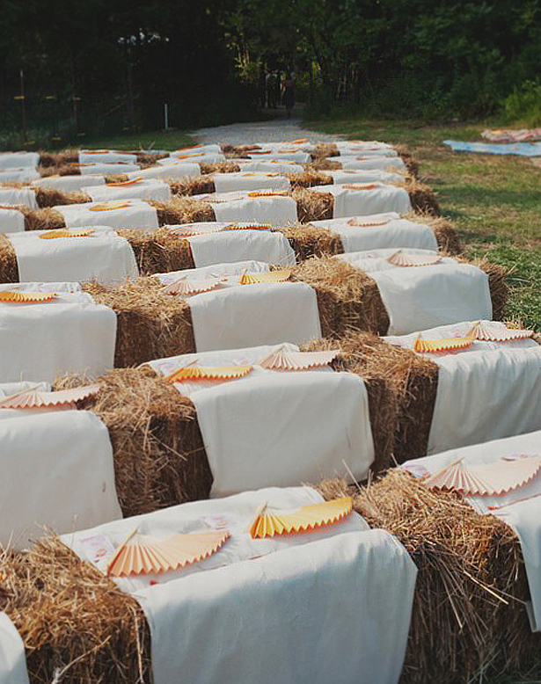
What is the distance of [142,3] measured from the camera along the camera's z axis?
24.0 metres

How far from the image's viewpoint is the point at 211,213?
18.0ft

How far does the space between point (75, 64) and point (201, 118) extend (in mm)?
3564

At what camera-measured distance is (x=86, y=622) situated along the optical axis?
5.82ft

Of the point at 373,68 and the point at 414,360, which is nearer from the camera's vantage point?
the point at 414,360

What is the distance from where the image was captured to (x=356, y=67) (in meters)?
24.0

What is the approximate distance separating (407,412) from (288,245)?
186 cm

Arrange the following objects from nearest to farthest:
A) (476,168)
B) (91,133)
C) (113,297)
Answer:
(113,297) < (476,168) < (91,133)

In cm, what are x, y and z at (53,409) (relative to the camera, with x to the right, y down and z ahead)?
(-66, 20, 269)

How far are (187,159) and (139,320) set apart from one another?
16.5 feet

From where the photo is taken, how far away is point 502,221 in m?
8.45

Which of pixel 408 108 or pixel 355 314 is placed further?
pixel 408 108

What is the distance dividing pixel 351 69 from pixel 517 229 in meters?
17.3

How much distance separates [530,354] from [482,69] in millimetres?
19282

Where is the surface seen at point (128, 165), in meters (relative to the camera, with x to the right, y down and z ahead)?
(-1.31, -1.63, 8.22)

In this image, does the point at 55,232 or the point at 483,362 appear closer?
the point at 483,362

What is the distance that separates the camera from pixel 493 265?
173 inches

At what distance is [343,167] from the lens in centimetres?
790

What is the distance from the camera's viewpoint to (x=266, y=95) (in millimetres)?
28062

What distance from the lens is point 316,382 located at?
9.40 ft

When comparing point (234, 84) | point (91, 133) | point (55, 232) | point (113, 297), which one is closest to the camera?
point (113, 297)

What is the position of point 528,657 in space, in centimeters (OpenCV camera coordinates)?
(66, 81, 227)

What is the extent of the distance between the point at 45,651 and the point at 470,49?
836 inches
